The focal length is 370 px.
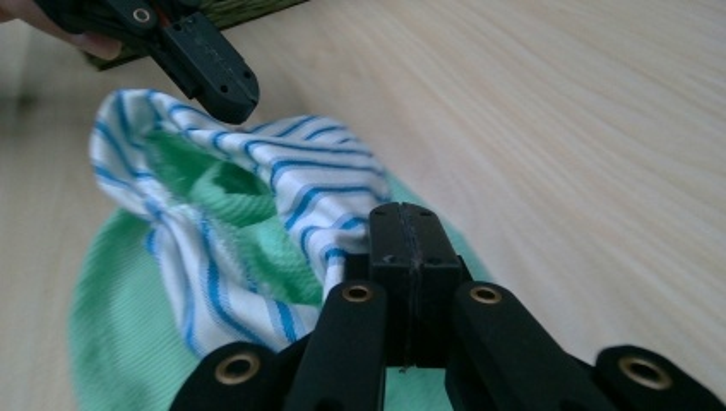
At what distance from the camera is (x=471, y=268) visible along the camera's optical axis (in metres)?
0.162

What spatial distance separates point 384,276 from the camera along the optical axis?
73 millimetres

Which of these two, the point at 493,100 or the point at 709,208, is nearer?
the point at 709,208

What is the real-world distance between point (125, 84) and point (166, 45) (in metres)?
0.169

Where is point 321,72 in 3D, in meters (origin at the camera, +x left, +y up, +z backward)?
(0.028, 0.090, -0.254)

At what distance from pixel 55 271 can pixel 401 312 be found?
0.193 metres

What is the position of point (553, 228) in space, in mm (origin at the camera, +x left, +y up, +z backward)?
(-87, -11, -169)

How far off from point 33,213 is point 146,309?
0.346 ft

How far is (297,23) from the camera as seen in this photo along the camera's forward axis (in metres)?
0.297

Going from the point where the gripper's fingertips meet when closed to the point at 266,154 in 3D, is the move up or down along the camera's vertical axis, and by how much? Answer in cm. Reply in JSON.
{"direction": "up", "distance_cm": 2.4}

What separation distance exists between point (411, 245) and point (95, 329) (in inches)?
6.23

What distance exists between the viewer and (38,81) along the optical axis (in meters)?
0.288

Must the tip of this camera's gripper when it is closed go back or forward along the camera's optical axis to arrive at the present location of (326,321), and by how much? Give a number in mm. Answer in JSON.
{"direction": "back", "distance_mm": 52}

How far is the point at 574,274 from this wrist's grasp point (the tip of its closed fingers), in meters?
0.095

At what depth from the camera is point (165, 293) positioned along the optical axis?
168mm

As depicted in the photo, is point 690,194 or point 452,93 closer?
point 690,194

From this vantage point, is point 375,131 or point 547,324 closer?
point 547,324

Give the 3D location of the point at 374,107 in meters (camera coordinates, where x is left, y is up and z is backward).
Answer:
(-0.007, 0.060, -0.228)

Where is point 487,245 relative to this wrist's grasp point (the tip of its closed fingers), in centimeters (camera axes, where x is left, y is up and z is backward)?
(-4.7, -1.2, -5.5)

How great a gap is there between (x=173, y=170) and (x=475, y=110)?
0.163m

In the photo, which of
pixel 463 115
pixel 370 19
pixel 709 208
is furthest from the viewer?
pixel 370 19

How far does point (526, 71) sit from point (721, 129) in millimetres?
103

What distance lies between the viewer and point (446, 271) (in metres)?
0.072

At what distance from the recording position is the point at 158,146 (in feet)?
0.532

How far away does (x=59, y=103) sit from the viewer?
0.877ft

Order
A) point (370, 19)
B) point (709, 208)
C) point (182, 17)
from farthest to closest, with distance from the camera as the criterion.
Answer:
point (370, 19) > point (709, 208) > point (182, 17)

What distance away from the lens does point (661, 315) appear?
0.144 metres
